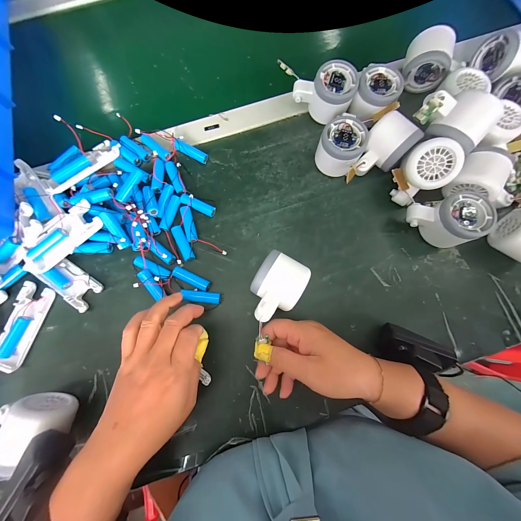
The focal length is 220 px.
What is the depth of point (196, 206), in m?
0.306
